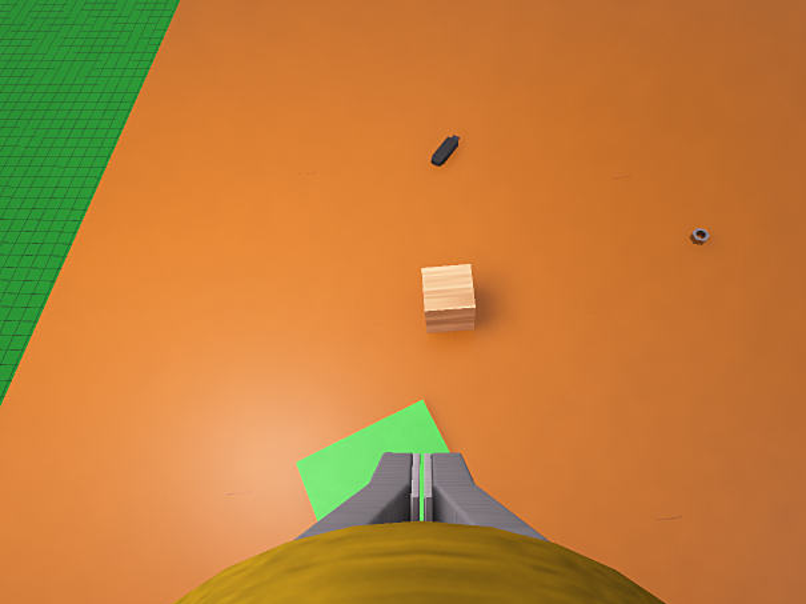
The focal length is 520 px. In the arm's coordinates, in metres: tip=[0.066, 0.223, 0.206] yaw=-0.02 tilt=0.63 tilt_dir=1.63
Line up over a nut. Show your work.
Nut: at (701, 234)
Where the gripper would land if lowered straight down: (443, 548)
Gap right in the picture ~ 0.235 m
Gap up in the picture ~ 0.260 m
Picture right, in the arm's axes = (cos(yaw), sin(yaw)) = (cos(-0.02), sin(-0.02)) = (1.000, -0.020)
Picture up, in the arm's axes = (-sin(yaw), cos(yaw)) = (0.020, 1.000)
Move = gap right * picture right + gap up * picture up = 0.235 * (1.000, -0.020) + 0.260 * (0.020, 1.000) = (0.240, 0.255) m
Goal = tip + move = (0.066, 0.223) + (0.240, 0.255) = (0.306, 0.478) m
Distance to move = sqrt(0.240**2 + 0.255**2) = 0.350 m
Lined up already (within 0.02 m)? 0.350 >= 0.02, so no
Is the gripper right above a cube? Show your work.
Cube: at (448, 298)
Where the gripper would land if lowered straight down: (443, 548)
Gap right in the picture ~ 0.007 m
Gap up in the picture ~ 0.178 m
Picture right, in the arm's axes = (cos(yaw), sin(yaw)) = (cos(-0.02), sin(-0.02)) = (1.000, -0.020)
Picture up, in the arm's axes = (-sin(yaw), cos(yaw)) = (0.020, 1.000)
Move = gap right * picture right + gap up * picture up = 0.007 * (1.000, -0.020) + 0.178 * (0.020, 1.000) = (0.011, 0.178) m
Goal = tip + move = (0.066, 0.223) + (0.011, 0.178) = (0.077, 0.401) m
Distance to move = sqrt(0.011**2 + 0.178**2) = 0.178 m
Lined up (within 0.02 m)? 0.178 >= 0.02, so no
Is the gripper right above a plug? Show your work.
Plug: at (445, 151)
Where the gripper would land if lowered straight down: (443, 548)
Gap right in the picture ~ 0.007 m
Gap up in the picture ~ 0.364 m
Picture right, in the arm's axes = (cos(yaw), sin(yaw)) = (cos(-0.02), sin(-0.02)) = (1.000, -0.020)
Picture up, in the arm's axes = (-sin(yaw), cos(yaw)) = (0.020, 1.000)
Move = gap right * picture right + gap up * picture up = 0.007 * (1.000, -0.020) + 0.364 * (0.020, 1.000) = (0.014, 0.364) m
Goal = tip + move = (0.066, 0.223) + (0.014, 0.364) = (0.080, 0.587) m
Distance to move = sqrt(0.014**2 + 0.364**2) = 0.364 m
Lined up (within 0.02 m)? 0.364 >= 0.02, so no
